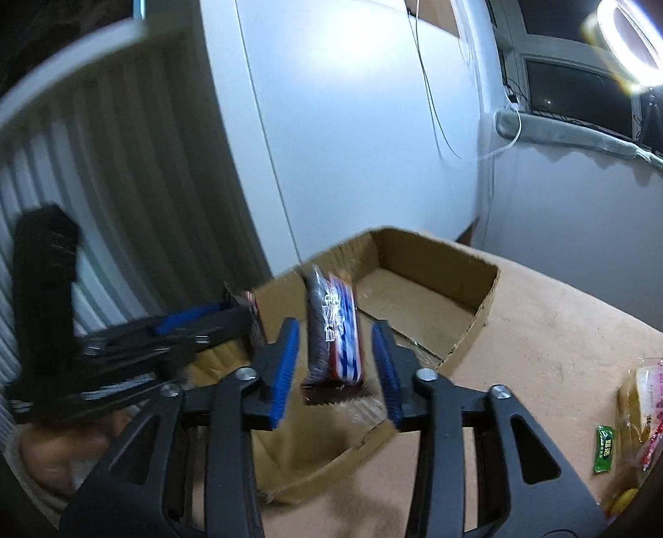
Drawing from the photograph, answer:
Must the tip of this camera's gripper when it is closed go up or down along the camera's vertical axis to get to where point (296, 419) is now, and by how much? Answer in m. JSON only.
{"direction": "down", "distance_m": 0.095}

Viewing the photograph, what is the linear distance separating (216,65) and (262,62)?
49 millimetres

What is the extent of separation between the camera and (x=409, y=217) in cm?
43.9

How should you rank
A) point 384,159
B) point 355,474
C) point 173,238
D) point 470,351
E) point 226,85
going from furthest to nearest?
point 384,159
point 173,238
point 470,351
point 226,85
point 355,474

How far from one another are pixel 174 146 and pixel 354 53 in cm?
26.7

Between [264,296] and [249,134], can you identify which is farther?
[264,296]

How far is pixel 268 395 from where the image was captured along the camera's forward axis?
6.7cm

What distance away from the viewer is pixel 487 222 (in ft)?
2.26

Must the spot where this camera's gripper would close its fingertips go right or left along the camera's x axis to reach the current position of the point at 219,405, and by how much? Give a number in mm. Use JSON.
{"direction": "left", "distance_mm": 33}

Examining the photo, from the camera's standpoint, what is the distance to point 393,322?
10.08 inches

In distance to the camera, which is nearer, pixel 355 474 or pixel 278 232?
pixel 355 474

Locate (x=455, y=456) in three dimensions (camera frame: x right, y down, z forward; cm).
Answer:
(2.8, 4.4, 4.0)

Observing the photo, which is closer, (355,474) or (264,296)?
(355,474)

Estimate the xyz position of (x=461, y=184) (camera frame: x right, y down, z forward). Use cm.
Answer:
(31.6, -18.8, 55.0)

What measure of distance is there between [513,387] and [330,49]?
40.3cm

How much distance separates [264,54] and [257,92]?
0.152ft

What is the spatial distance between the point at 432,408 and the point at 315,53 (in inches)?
12.79

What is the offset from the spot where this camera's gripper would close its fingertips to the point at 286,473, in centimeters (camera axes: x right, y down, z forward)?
(-3.6, 12.4, 1.2)

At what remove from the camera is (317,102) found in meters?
0.25

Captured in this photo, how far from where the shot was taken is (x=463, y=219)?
61.5 centimetres

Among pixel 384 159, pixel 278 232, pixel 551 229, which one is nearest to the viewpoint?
pixel 278 232

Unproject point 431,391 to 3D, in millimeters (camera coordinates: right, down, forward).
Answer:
(30, 39, 65)

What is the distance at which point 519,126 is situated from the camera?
17.91 inches

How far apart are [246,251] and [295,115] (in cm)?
19.1

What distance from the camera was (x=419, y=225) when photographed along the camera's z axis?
470mm

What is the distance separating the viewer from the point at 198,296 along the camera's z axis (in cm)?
36.4

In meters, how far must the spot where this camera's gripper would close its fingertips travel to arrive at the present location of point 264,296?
0.14
